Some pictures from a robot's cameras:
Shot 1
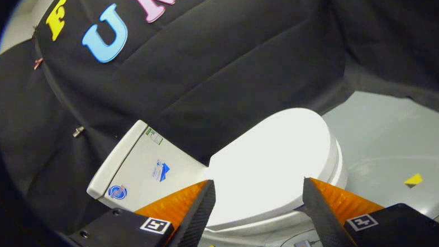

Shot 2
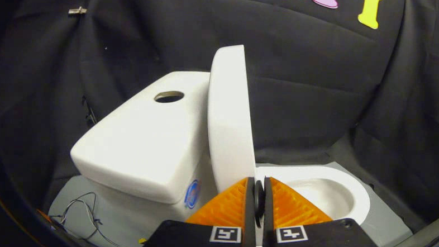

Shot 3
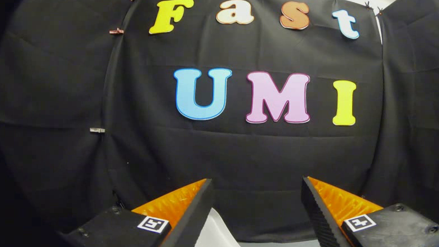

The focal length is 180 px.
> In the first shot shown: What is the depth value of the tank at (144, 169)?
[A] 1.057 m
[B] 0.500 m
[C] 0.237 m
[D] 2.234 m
B
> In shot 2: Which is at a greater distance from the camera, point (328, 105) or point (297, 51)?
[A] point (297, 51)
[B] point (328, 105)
B
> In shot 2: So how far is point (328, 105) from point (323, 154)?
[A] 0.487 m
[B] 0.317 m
A
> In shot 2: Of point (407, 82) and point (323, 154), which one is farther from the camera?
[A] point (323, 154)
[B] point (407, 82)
A
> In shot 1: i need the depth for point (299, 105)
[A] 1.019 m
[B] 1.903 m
A
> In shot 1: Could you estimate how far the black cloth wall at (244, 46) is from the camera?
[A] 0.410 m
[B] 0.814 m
B
